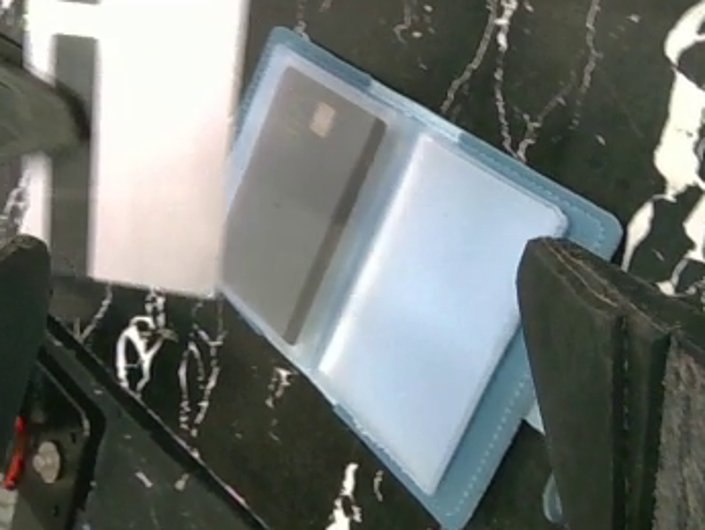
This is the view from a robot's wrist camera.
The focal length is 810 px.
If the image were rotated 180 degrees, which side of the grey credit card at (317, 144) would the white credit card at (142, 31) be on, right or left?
right
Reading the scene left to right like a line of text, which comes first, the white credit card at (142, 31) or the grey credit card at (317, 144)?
the white credit card
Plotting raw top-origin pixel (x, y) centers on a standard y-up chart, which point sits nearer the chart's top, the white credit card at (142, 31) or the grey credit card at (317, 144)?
the grey credit card
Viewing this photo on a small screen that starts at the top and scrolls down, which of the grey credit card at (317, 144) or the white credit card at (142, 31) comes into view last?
the grey credit card
